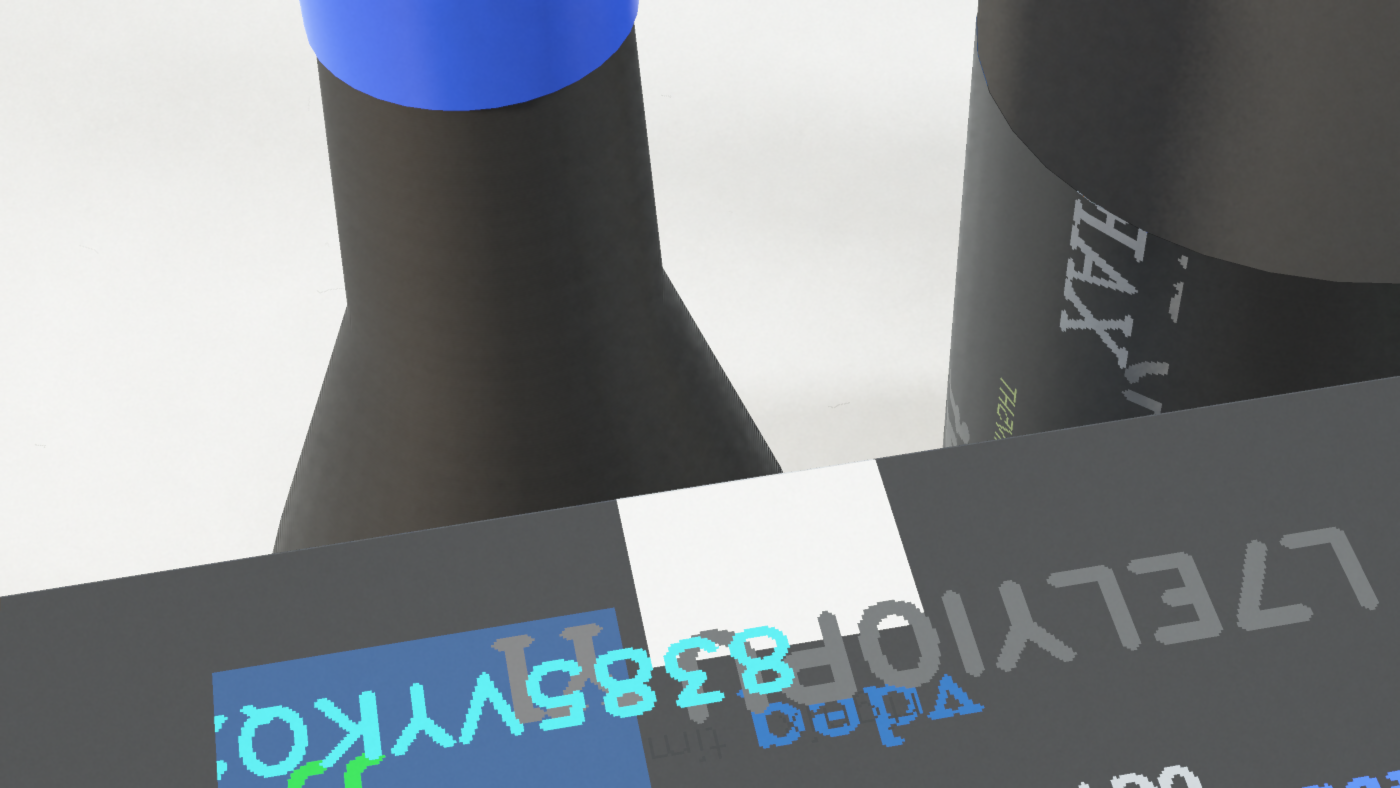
Query: How far does the spot at pixel (529, 566) sit from the spot at pixel (1030, 386) (m)? Number only.
Result: 0.154
Query: Please tell me the depth of the spot at pixel (225, 547) as seen from the camera. Report lengths in m. Number only.
Result: 0.442
Query: How far away does the spot at pixel (225, 422) sit from the point where this was shot (m)? Number only.
Result: 0.464
Query: Which is further into the scene, the spot at pixel (529, 566) or the spot at pixel (1045, 306)?
Result: spot at pixel (1045, 306)
